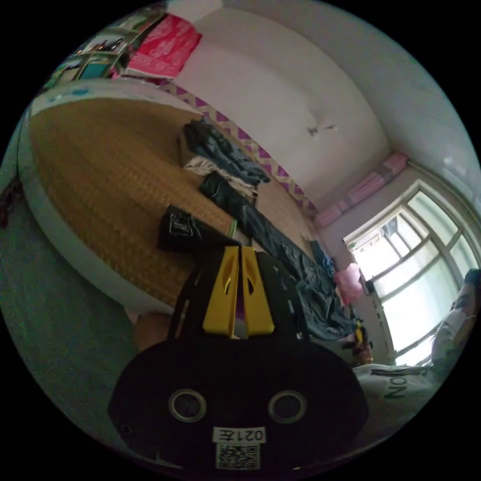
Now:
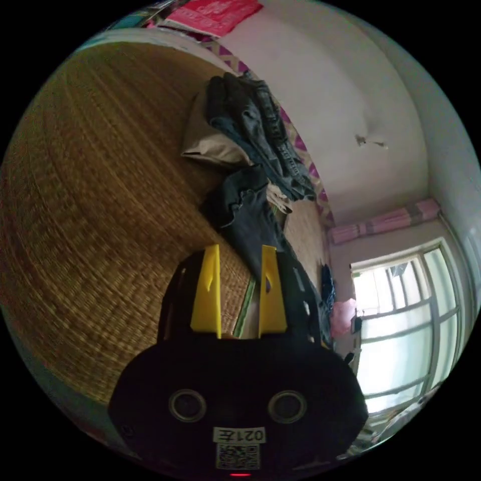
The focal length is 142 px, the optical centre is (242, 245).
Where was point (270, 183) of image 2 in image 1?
[233, 177]
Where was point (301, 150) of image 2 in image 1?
[266, 158]
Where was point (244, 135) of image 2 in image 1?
[210, 153]
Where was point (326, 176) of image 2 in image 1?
[294, 173]
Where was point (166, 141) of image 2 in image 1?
[173, 164]
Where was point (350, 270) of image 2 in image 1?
[344, 244]
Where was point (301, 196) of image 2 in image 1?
[258, 181]
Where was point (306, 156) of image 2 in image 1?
[272, 161]
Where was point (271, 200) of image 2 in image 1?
[239, 188]
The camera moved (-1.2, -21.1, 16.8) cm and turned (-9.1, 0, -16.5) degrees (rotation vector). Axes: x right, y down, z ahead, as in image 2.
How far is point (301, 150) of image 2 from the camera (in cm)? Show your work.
Same point in image 1: (266, 158)
Lens distortion: too large to triangulate
Estimated depth ≈ 153.2 cm
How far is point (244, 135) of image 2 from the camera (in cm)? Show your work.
Same point in image 1: (210, 153)
Lens distortion: too large to triangulate
Estimated depth ≈ 22.9 cm
